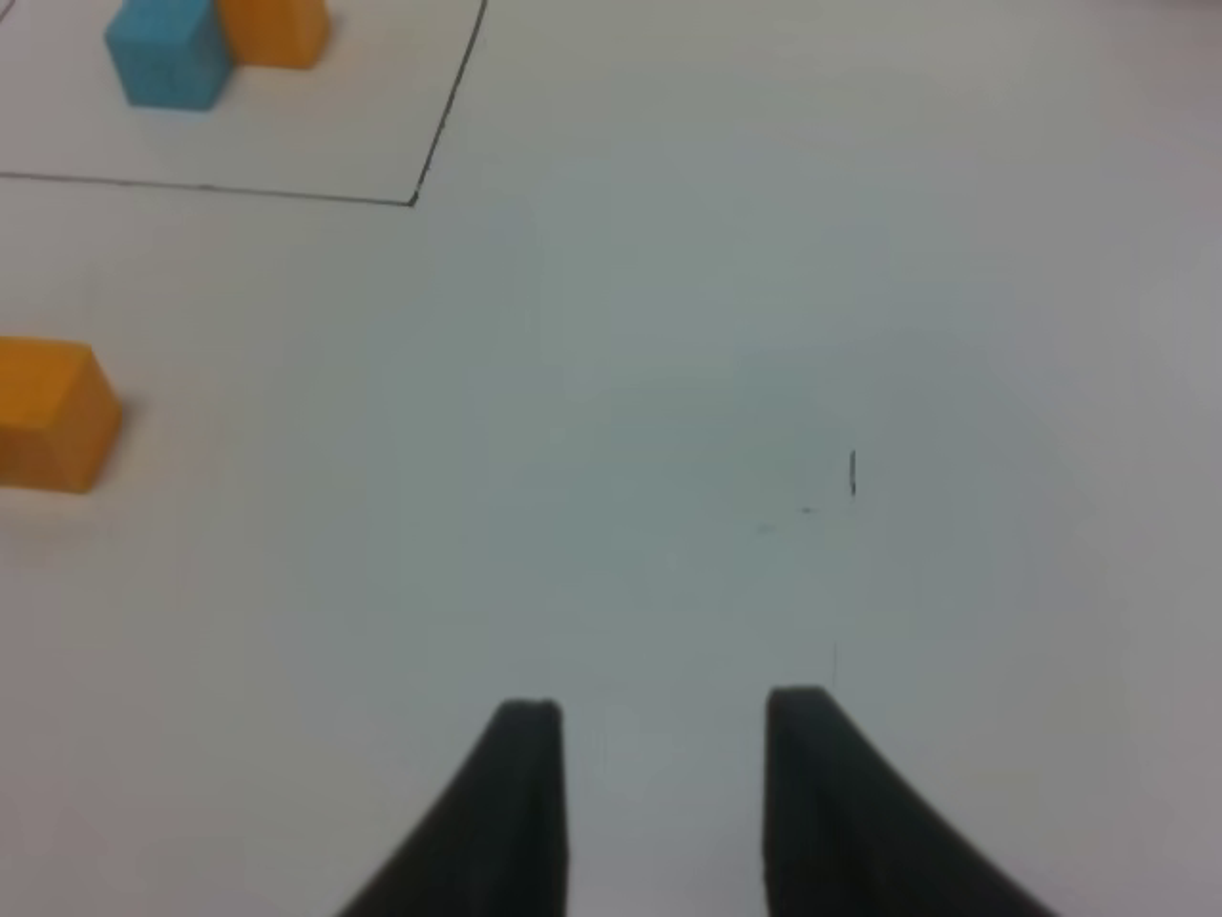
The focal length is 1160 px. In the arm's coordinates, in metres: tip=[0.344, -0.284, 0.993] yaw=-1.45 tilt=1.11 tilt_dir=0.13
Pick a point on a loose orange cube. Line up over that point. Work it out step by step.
Loose orange cube: pixel (56, 411)
Going straight down, the gripper lands: below the picture
Error right in the picture ≈ -0.195 m
Error up in the picture ≈ 0.231 m
Picture right, in the arm's axes = (cos(yaw), sin(yaw)) = (cos(-1.45), sin(-1.45)) = (0.121, -0.993)
Picture up, in the arm's axes = (-sin(yaw), cos(yaw)) = (0.993, 0.121)
Move = error right × picture right + error up × picture up = -0.195 × (0.121, -0.993) + 0.231 × (0.993, 0.121) = (0.206, 0.222) m
New position = tip + move = (0.344, -0.284) + (0.206, 0.222) = (0.550, -0.062) m
Distance to move = √(0.206² + 0.222²) = 0.303 m
Lined up to begin with (within 0.02 m)? 0.303 ≥ 0.02, so no
